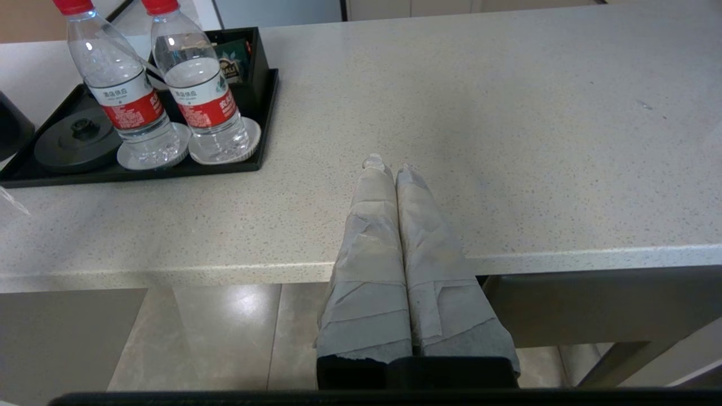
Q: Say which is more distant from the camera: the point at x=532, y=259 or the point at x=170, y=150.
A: the point at x=170, y=150
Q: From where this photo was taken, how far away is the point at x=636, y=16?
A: 27.8 inches from the camera.
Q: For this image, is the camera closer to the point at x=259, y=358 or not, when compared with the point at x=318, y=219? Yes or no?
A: no
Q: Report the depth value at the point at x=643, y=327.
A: Its depth is about 21.1 inches.
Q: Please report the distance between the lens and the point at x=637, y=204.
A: Looks like 16.2 inches.
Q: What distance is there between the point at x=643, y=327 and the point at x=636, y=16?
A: roughly 23.3 inches
